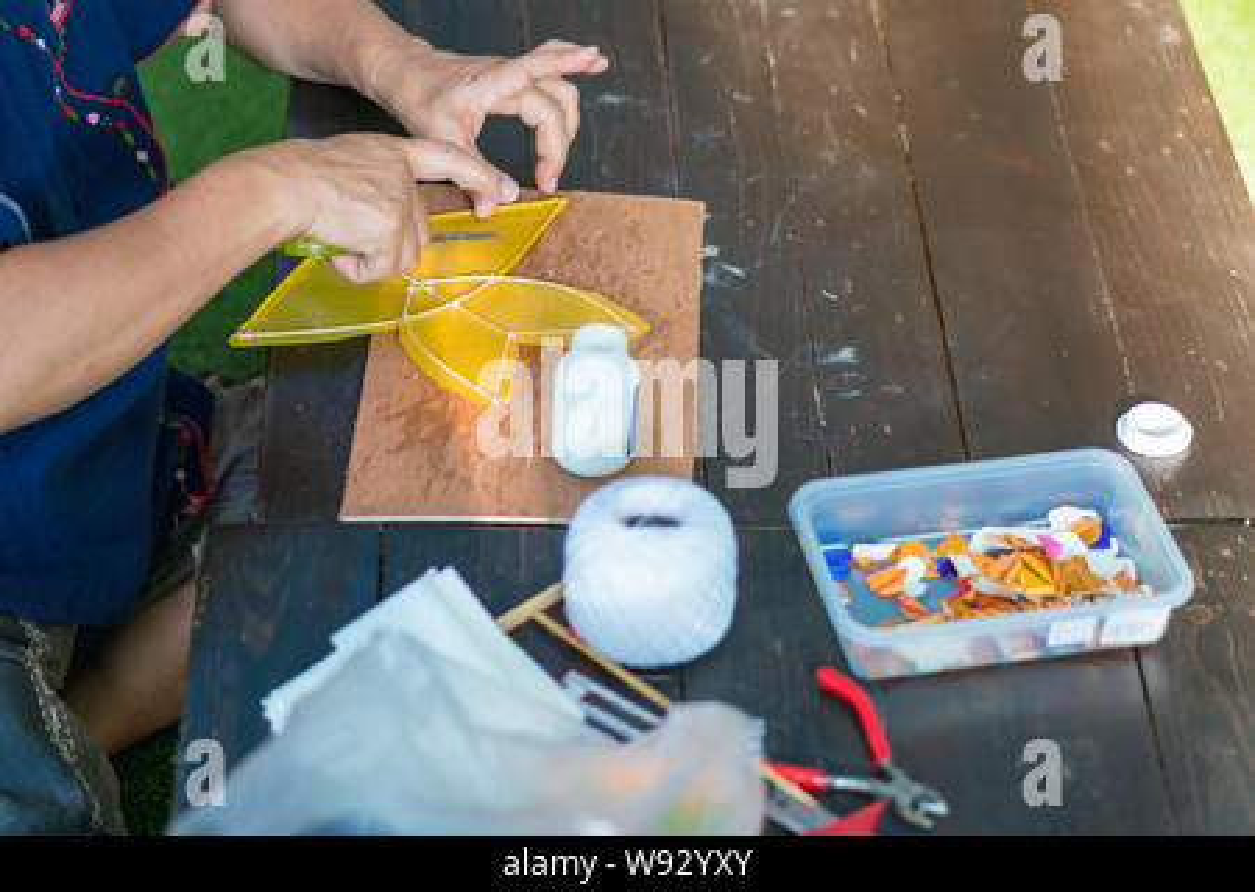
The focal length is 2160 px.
[request] Along whichever side is longest, how long is the clear plastic container in cm?
[reply] 20.0
[request] How wide is the white spool of thread at [651, 572], for grasping purposes in cm?
[reply] 9.5
[request] How far away does the red-handled pliers sit from the point where this was shot in cm?
[reply] 106.9
[request] what is distance of the clear plastic container to the camera
Give it in cm.
[reply] 117.5
[request] Estimate the camera's range to the plastic bag. Give it in cm.
[reply] 97.5
